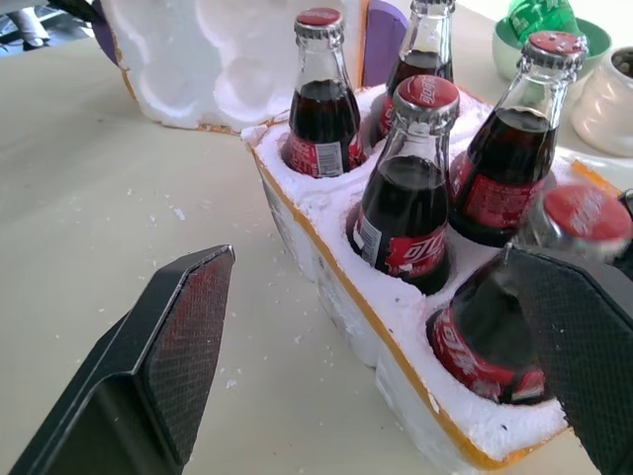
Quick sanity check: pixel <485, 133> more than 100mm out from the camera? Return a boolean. true
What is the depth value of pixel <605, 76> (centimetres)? Pixel <605, 76> sits about 38.5cm away.
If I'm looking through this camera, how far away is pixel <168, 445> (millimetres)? Somewhere near 64mm.
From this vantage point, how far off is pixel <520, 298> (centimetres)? 9.6cm, roughly.
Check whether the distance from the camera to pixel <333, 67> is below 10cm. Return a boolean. false
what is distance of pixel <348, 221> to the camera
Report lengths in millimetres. About 231mm from the camera.
